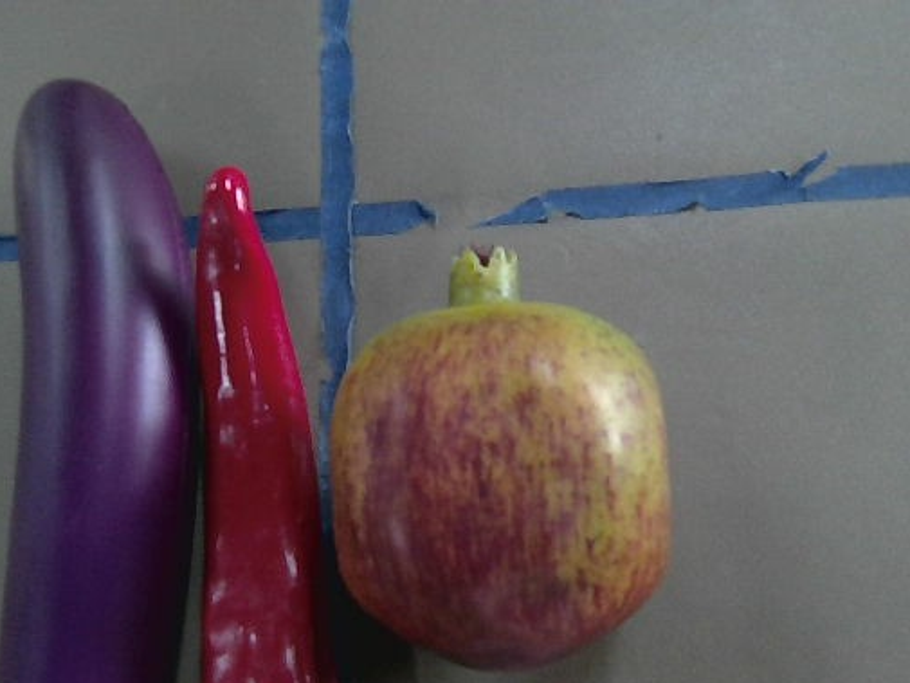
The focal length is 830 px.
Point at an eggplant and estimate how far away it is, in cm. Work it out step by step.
Location: (109, 424)
Endpoints: (16, 472), (194, 484)
Size in the image = √((194 - 16)² + (484 - 472)²) = 178 px
Physical size ≈ 4.1 cm
Depth = focal length × physical size / size in the image = 830 × 4.1 / 178 = 19.1 cm
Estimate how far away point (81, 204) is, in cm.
20.5
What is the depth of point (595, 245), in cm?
23.9
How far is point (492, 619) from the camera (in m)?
0.154
